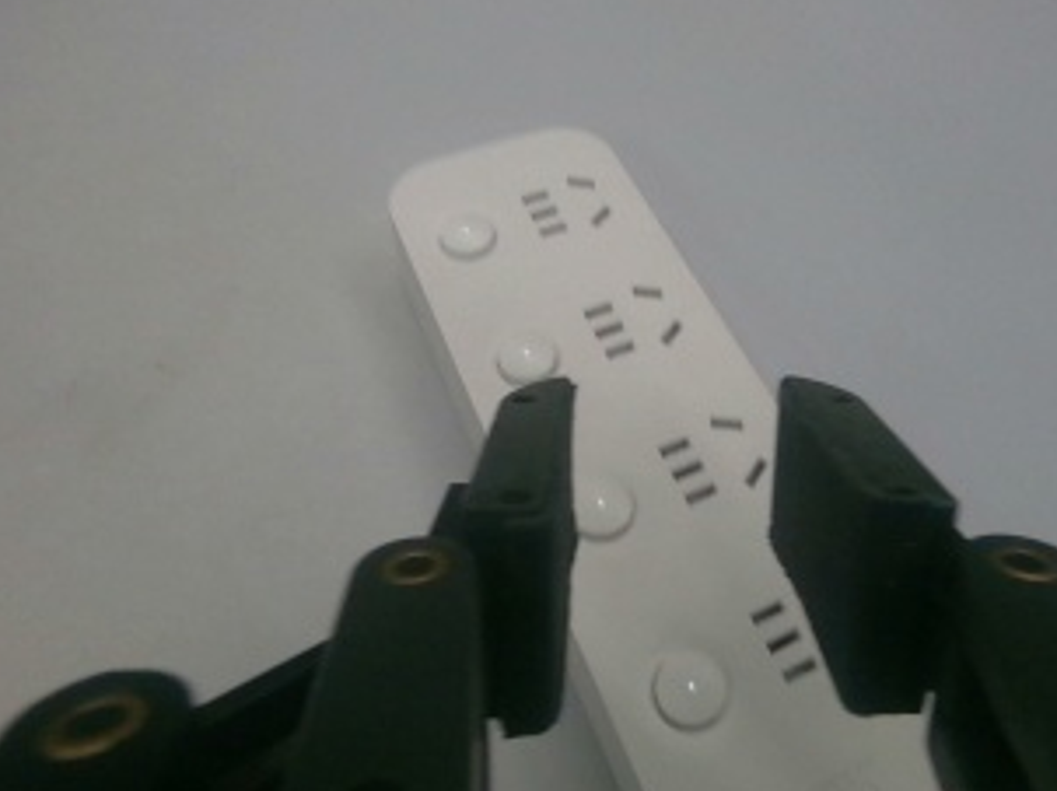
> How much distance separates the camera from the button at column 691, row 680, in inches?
Roughly 5.9 inches.
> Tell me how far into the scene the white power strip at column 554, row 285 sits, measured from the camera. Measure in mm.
Maybe 196 millimetres.
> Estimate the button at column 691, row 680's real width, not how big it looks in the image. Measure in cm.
About 1.4 centimetres.
